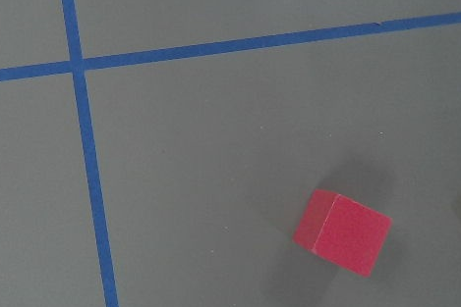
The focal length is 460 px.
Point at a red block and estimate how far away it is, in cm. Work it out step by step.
Position in the image: (339, 230)
Endpoints: (303, 213), (380, 248)
Size in the image = √((380 − 303)² + (248 − 213)²) = 85 px
True size ≈ 6.6 cm
Depth = focal length × true size / size in the image = 460 × 6.6 / 85 = 35.7 cm
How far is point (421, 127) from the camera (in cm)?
41.2
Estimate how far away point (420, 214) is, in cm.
40.9
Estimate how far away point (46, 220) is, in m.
0.374
